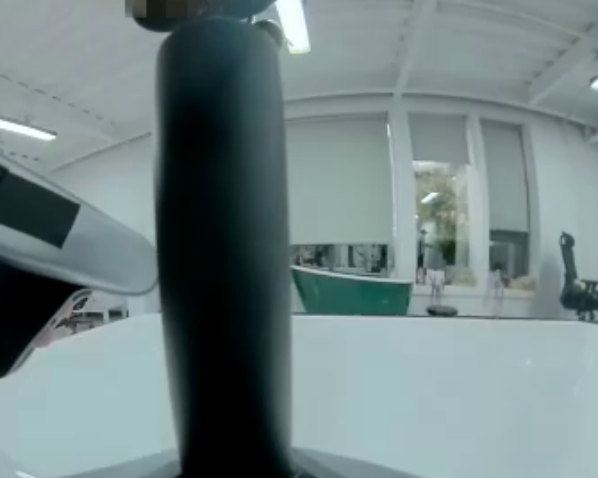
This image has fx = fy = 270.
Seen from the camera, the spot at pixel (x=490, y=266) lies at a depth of 323.6 centimeters.
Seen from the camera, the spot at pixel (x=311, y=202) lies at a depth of 347.9 centimeters.
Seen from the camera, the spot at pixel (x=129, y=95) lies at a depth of 289.6 centimeters.
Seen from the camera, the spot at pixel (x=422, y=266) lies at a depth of 329.8 centimeters.
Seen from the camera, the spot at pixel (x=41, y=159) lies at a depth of 354.0 centimeters.
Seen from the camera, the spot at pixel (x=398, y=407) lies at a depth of 47.8 centimeters.
